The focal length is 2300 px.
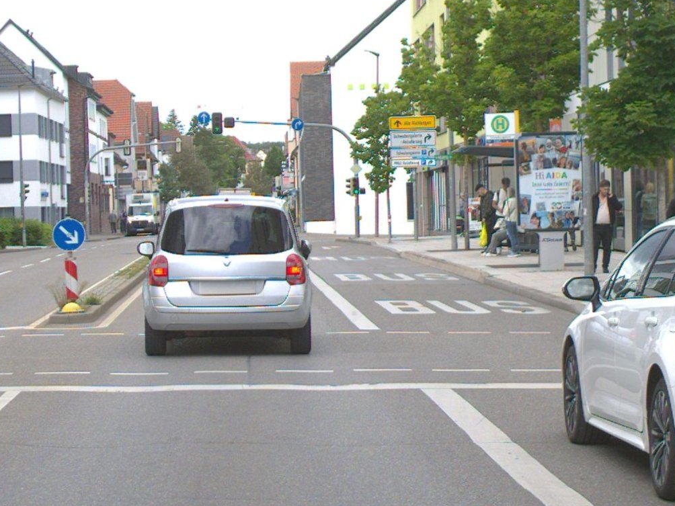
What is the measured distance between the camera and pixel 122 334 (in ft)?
86.4

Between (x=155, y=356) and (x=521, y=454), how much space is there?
30.7 feet

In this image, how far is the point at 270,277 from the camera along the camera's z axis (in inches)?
858

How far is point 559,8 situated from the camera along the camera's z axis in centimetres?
4512

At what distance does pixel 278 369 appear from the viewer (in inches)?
818

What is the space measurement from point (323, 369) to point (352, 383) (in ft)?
4.57

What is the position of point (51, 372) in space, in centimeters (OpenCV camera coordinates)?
(-258, 107, 2073)

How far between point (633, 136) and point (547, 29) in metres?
13.3

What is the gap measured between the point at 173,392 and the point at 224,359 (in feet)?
12.6

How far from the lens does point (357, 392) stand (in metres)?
18.5

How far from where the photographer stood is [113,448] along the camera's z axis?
14.2 m

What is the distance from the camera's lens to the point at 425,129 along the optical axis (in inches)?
3122

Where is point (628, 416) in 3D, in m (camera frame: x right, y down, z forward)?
(1.61, 0.90, 12.81)

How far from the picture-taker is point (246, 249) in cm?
2183

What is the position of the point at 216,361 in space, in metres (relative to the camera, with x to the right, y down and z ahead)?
(-1.15, 1.02, 21.69)

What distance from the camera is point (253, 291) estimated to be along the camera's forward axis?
71.0 ft
